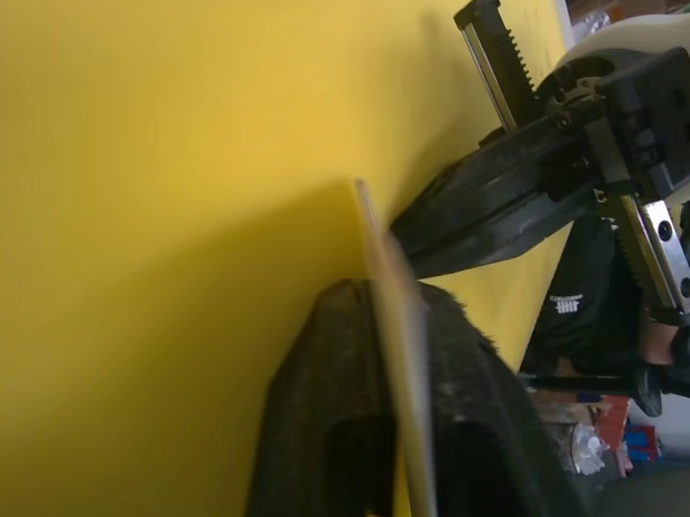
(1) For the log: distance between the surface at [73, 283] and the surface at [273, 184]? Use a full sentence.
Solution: In the real scene, the surface at [73, 283] and the surface at [273, 184] are separated by 4.0 centimetres, point to point.
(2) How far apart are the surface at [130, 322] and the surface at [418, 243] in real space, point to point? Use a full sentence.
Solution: Measured in 3D, the distance from the surface at [130, 322] to the surface at [418, 243] is 6.9 centimetres.
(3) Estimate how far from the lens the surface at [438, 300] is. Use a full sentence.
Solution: The camera is separated from the surface at [438, 300] by 7.7 centimetres.
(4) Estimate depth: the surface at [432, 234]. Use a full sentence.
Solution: Measured from the camera, the surface at [432, 234] is 11.2 centimetres away.
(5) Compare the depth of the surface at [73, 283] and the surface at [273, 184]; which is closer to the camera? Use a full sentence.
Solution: From the camera's viewpoint, the closer of the surface at [73, 283] and the surface at [273, 184] is the surface at [73, 283].
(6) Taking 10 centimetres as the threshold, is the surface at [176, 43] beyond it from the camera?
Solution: no
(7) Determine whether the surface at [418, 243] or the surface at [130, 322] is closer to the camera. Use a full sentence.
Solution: For the surface at [418, 243] versus the surface at [130, 322], closer to the camera is the surface at [130, 322].
